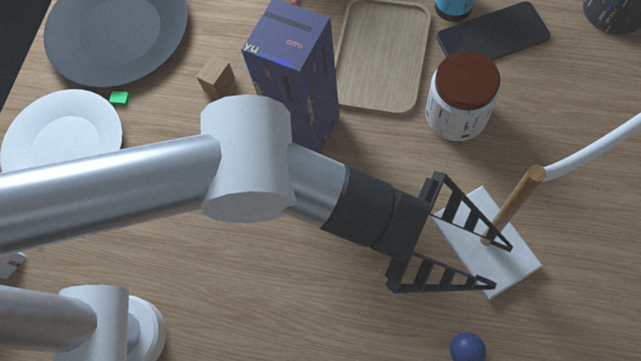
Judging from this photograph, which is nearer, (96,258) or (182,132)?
(96,258)

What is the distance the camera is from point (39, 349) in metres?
0.505

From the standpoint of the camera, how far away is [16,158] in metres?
0.761

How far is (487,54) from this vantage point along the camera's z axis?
0.767 m

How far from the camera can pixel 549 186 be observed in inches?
27.51

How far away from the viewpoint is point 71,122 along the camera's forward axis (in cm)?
78.3

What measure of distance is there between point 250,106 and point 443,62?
34.5 cm

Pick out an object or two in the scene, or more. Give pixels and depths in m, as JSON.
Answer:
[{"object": "block", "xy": [119, 98], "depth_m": 0.786}, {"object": "ball", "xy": [468, 347], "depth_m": 0.599}, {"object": "tray", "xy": [381, 56], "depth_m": 0.785}, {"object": "plate", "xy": [112, 38], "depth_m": 0.832}]

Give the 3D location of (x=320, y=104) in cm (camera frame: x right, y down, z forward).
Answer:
(0.0, -9.0, 65.1)

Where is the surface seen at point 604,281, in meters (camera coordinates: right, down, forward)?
(0.336, 0.120, 0.651)

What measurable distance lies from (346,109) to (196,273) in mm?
297

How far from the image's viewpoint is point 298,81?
0.560m

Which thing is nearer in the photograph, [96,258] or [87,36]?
[96,258]

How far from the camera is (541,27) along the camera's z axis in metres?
0.776

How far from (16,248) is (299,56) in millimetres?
309

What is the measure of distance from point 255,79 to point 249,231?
0.673 ft

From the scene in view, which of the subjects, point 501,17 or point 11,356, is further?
point 501,17

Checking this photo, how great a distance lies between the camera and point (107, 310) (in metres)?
0.560
